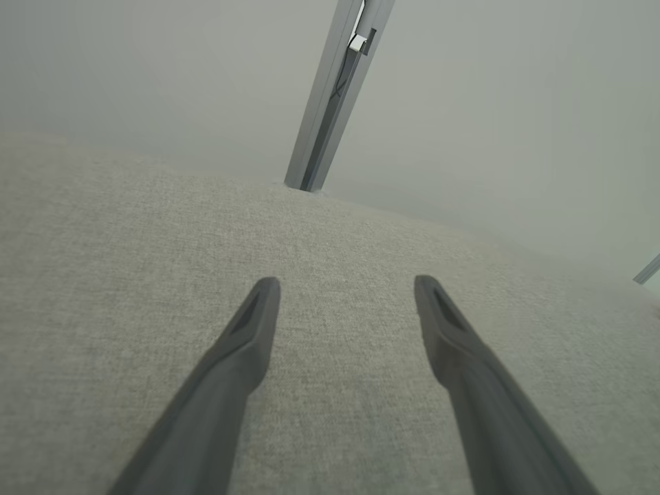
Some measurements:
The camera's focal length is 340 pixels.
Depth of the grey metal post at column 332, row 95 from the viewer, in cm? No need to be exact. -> I'd estimate 54 cm.
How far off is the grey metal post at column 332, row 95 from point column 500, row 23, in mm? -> Straight line: 281 mm.
